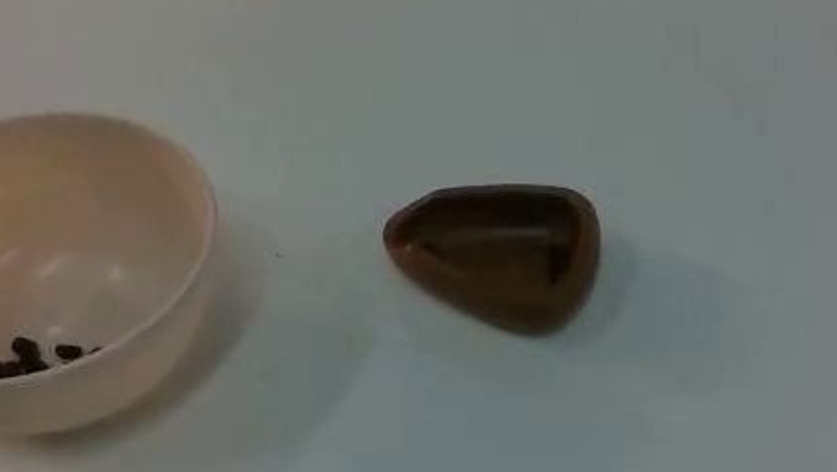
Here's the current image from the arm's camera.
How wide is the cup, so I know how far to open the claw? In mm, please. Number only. 88
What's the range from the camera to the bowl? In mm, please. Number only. 519
